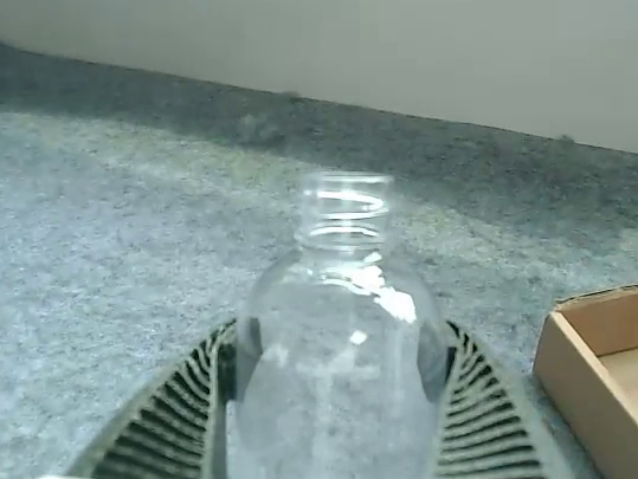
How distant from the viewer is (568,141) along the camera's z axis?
42.9 cm

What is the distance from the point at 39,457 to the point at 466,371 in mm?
201

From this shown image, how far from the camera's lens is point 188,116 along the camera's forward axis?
487 mm

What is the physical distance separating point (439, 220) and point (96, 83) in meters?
0.39

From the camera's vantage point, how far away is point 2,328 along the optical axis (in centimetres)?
28.7

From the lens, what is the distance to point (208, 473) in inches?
3.31

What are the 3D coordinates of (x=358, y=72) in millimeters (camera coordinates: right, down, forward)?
(35, -151, 479)

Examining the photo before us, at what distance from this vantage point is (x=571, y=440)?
8.83 inches

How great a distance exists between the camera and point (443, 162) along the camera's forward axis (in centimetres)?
41.0

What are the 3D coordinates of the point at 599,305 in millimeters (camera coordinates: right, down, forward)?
(125, 30, 236)

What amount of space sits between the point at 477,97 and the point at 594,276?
199mm

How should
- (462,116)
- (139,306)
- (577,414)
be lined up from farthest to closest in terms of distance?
(462,116) > (139,306) > (577,414)

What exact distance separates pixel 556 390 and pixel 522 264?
0.10 m

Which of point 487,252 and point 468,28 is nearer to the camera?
point 487,252

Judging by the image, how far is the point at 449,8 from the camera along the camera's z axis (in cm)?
41.3

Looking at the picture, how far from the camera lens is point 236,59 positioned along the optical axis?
0.53m

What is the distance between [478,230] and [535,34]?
0.554 feet

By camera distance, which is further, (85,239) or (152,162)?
(152,162)

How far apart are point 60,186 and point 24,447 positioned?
218mm

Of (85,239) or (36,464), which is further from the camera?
(85,239)

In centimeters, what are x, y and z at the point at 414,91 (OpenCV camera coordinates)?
(8.4, -13.0, 46.5)

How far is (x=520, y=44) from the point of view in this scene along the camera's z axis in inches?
15.95

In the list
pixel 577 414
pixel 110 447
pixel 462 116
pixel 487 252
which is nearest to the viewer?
pixel 110 447
